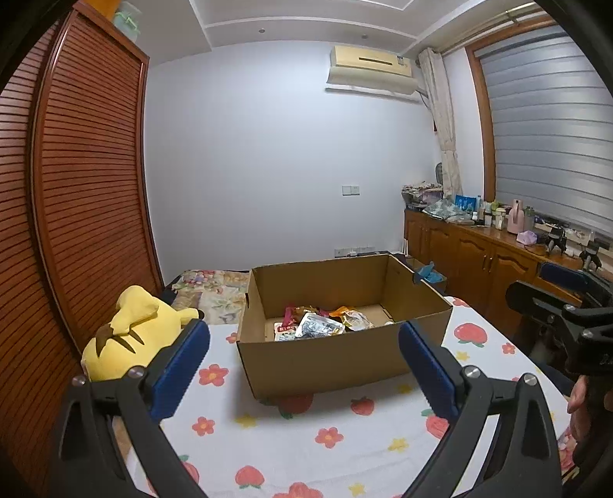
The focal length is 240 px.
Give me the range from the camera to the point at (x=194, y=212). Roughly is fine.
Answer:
Approximately 200 centimeters.
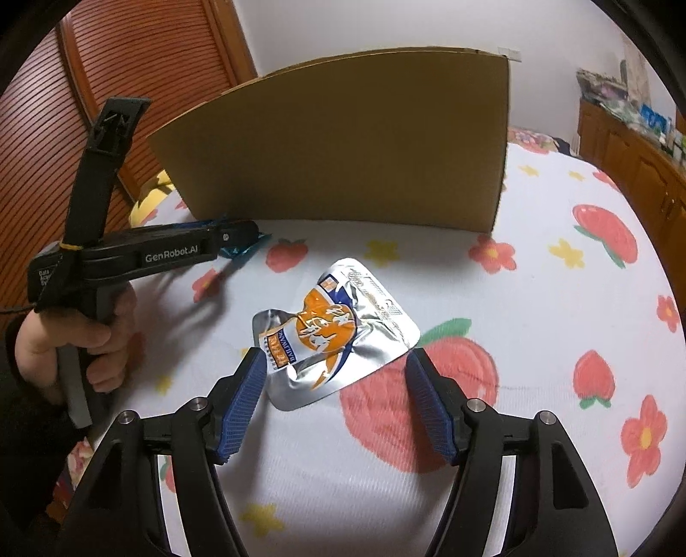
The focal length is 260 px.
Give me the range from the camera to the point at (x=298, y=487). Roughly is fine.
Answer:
Approximately 9 centimeters.
